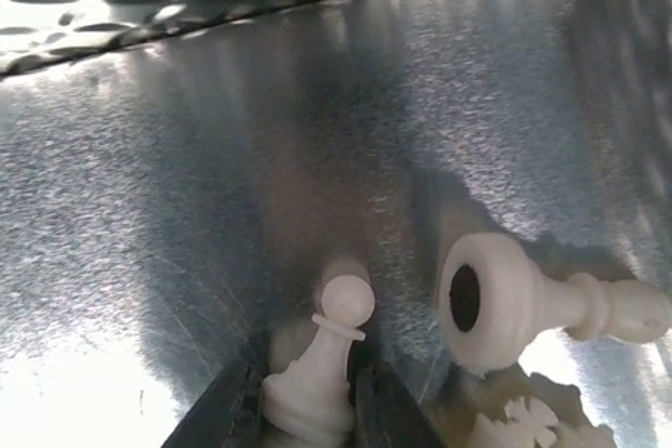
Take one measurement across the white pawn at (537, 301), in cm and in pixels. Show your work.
Actual size ≈ 3.7 cm
Endpoints: (438, 301), (669, 301)
Size in the image = 669 − 438 = 231 px
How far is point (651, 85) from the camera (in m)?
0.092
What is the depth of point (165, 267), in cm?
9.9
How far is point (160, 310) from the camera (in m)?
0.100
